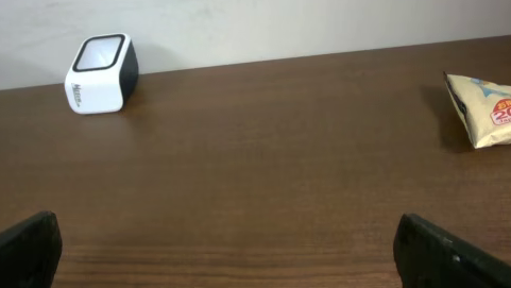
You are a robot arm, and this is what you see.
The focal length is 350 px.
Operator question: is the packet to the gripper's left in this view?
No.
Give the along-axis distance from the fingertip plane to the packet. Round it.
0.22 m.
